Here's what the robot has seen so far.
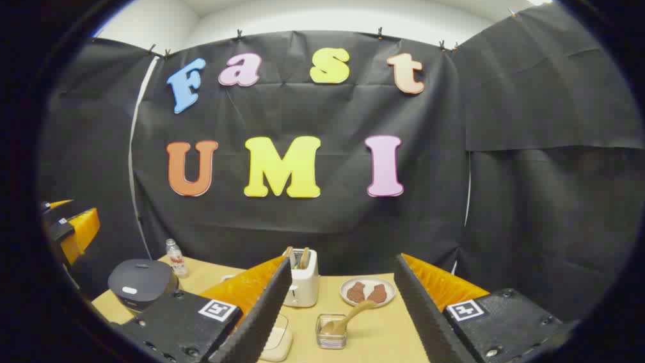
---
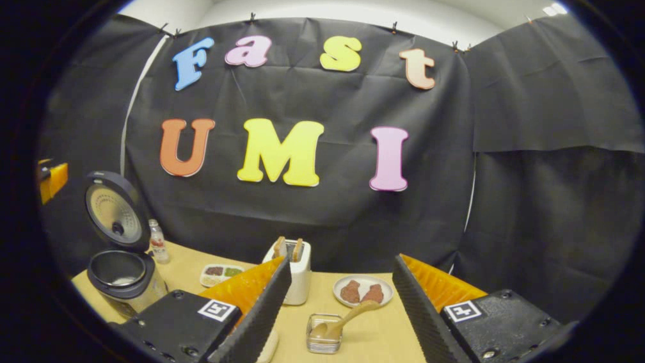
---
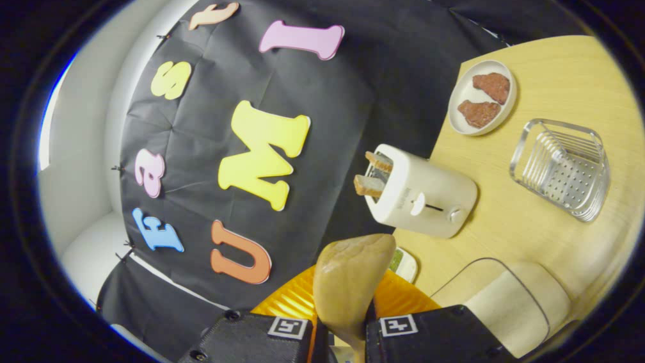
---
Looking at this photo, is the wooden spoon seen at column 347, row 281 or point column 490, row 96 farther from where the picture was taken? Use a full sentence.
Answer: Seen from the camera, of the wooden spoon seen at column 347, row 281 and point column 490, row 96 the further one is point column 490, row 96.
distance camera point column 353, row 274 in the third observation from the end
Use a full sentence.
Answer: Seen from the camera, point column 353, row 274 in the third observation from the end lies at a depth of 35.7 in.
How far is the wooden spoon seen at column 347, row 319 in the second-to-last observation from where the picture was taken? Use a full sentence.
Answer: The distance from the camera to the wooden spoon seen at column 347, row 319 in the second-to-last observation is 11.9 in.
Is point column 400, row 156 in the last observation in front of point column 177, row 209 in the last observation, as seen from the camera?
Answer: Yes
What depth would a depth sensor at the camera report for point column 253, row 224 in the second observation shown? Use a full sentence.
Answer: Point column 253, row 224 in the second observation shown lies at roughly 33.0 in from the camera.
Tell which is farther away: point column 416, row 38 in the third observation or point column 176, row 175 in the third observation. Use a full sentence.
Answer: Of the pair point column 416, row 38 in the third observation and point column 176, row 175 in the third observation, the one farther out is point column 176, row 175 in the third observation.
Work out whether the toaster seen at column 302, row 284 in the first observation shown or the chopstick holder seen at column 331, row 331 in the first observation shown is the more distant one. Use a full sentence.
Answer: Of the toaster seen at column 302, row 284 in the first observation shown and the chopstick holder seen at column 331, row 331 in the first observation shown, the one with the larger depth is the toaster.
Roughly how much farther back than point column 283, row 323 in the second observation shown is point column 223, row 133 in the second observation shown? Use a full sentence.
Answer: Seen from the camera, point column 223, row 133 in the second observation shown lies further off than point column 283, row 323 in the second observation shown by about 16.6 in.
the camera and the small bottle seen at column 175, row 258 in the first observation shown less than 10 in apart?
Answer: No
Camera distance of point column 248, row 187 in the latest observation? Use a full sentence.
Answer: Measured from the camera, point column 248, row 187 in the latest observation is 28.4 in away.
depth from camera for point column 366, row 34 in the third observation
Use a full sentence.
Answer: In camera coordinates, point column 366, row 34 in the third observation has a depth of 20.0 in.
